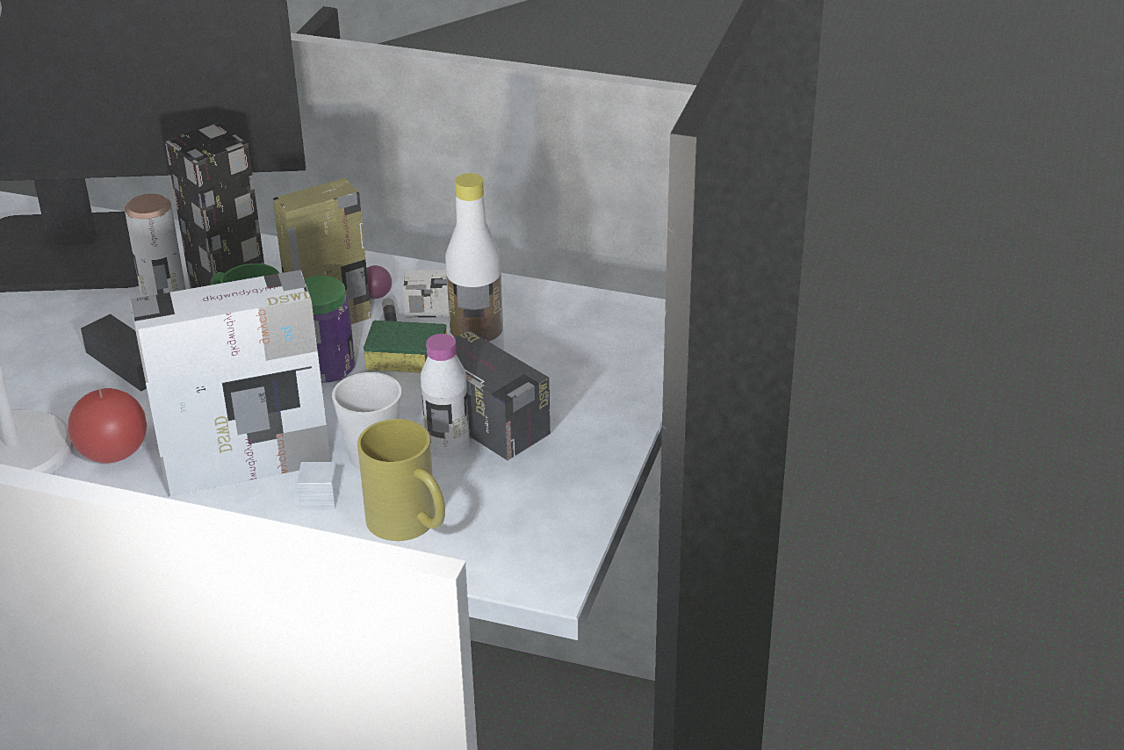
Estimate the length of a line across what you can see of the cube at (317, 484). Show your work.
Real size ≈ 4.8 cm
Edges: (317, 462), (317, 509)
Size in pixels = 509 − 462 = 47 px
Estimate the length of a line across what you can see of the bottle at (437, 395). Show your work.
Real size ≈ 4.5 cm
Edges: (422, 397), (466, 394)
Size in pixels = √((466 − 422)² + (397 − 394)²) = 44 px
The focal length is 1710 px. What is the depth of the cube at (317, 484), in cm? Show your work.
Distance = focal length × real size ÷ size in pixels = 1710 × 4.8 ÷ 47 = 174.6 cm
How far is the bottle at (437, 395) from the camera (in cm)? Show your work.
Distance = focal length × real size ÷ size in pixels = 1710 × 4.5 ÷ 44 = 174.9 cm
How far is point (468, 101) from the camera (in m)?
2.184
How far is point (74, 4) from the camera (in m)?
1.939
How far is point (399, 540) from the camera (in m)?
1.696
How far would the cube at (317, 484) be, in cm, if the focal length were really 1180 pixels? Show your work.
Distance = focal length × real size ÷ size in pixels = 1180 × 4.8 ÷ 47 = 120.5 cm
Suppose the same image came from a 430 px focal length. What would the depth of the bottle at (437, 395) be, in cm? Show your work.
Distance = focal length × real size ÷ size in pixels = 430 × 4.5 ÷ 44 = 44.0 cm
